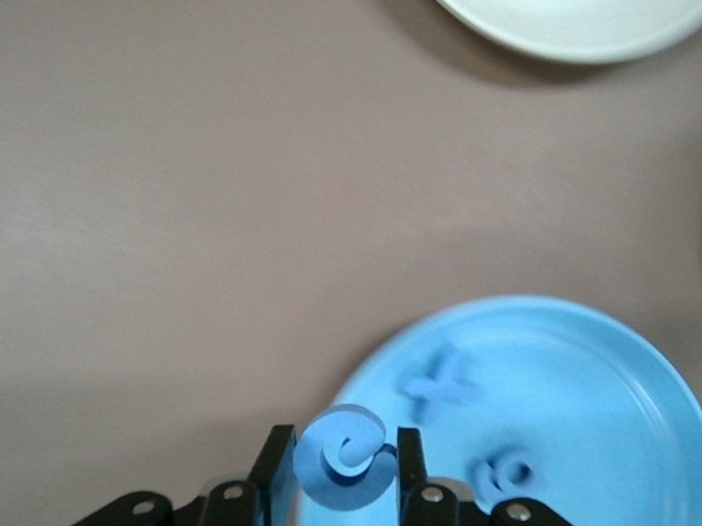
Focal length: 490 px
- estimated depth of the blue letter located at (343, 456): 15.1 cm
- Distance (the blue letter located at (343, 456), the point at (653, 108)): 23.9 cm
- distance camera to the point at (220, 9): 24.2 cm
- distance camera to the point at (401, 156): 24.3 cm
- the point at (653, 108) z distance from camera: 25.4 cm
